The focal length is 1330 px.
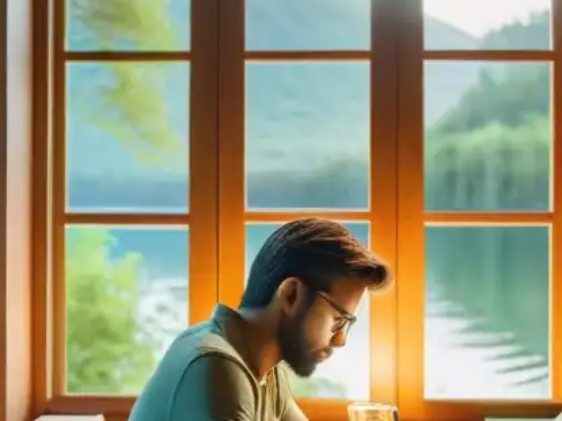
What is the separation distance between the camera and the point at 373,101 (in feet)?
13.0

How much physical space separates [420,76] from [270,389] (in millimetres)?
1239

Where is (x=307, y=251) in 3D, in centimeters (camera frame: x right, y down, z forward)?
(6, 9, 291)

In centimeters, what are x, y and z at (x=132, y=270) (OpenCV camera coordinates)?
(-45, 18, 401)

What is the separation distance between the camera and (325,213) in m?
3.96

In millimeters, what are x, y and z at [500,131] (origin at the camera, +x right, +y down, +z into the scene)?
(653, -237, 3979)

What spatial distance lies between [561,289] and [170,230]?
3.87 ft

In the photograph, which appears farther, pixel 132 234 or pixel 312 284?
pixel 132 234

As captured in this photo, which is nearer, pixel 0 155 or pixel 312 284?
pixel 312 284

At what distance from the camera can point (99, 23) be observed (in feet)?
13.2

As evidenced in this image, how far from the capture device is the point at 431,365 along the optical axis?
13.1 feet

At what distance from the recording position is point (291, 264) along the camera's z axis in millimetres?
2919

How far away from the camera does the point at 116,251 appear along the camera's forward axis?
402 cm

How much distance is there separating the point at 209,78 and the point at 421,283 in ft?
2.87

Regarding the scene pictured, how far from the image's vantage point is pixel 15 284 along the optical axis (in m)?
3.80

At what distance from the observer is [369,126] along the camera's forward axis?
13.0ft

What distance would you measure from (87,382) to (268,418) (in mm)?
1075

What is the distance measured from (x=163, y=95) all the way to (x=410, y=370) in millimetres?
1104

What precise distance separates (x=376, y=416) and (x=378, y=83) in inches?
40.9

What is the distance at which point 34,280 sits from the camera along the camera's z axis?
13.1ft
